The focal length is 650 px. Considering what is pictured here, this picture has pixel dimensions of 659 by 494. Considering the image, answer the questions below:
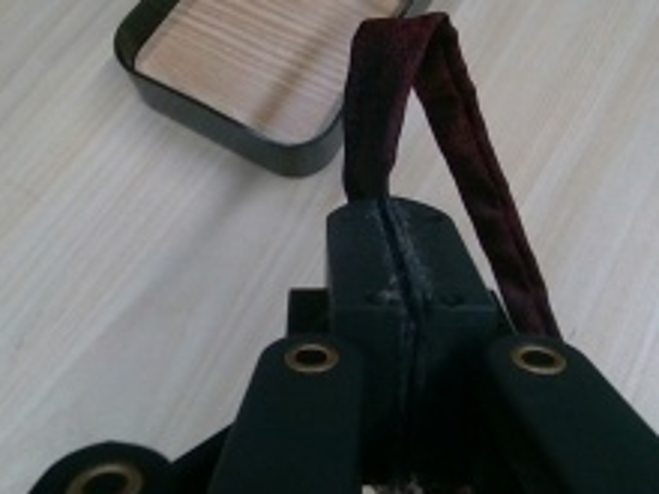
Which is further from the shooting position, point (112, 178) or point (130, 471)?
point (112, 178)

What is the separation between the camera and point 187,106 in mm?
255

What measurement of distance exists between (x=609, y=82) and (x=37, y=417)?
271 millimetres

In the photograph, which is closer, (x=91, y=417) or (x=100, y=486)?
(x=100, y=486)

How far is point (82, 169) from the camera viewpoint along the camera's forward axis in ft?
0.888

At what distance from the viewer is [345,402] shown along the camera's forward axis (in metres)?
0.067

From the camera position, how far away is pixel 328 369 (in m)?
0.073

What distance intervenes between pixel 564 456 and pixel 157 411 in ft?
0.664

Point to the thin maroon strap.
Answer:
(450, 109)

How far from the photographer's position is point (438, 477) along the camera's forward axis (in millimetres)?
85

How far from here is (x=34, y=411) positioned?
240 millimetres

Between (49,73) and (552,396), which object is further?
(49,73)

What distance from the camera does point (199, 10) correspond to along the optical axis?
0.932ft

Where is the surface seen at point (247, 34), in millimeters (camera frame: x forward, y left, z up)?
(280, 36, 93)

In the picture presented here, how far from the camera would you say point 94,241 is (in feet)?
0.855

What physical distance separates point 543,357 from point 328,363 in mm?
26

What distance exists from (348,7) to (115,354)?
177 mm

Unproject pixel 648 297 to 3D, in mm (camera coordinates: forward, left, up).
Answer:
(253, -123, -20)
